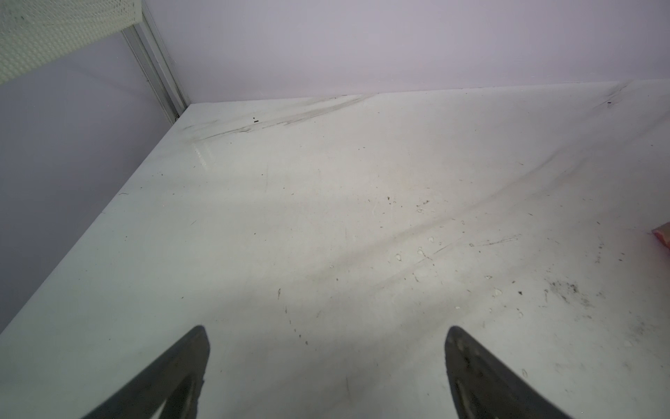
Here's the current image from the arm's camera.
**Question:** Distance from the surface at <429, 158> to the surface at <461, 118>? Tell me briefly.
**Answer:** Roughly 9.9 cm.

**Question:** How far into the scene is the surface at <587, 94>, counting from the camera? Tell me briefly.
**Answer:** Maybe 33.3 cm.

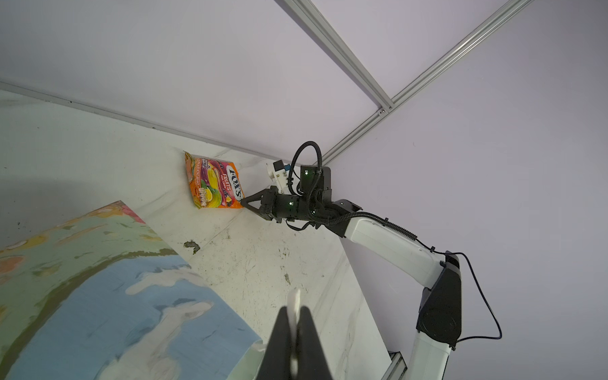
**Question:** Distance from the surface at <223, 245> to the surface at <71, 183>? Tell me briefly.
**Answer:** Roughly 27.7 cm.

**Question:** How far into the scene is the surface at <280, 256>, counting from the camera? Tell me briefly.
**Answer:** Maybe 61.5 cm.

